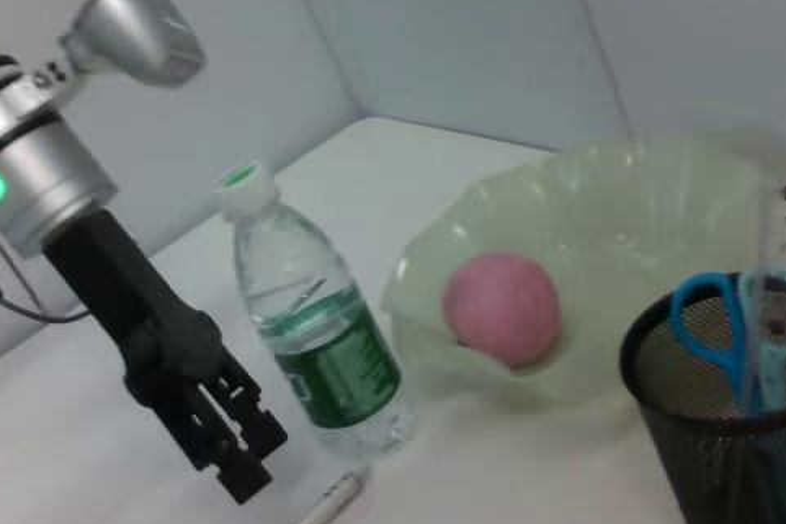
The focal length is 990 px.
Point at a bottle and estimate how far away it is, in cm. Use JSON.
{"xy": [303, 297], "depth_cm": 51.2}
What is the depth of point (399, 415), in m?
0.547
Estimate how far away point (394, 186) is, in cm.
84.2
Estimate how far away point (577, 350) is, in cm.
47.9
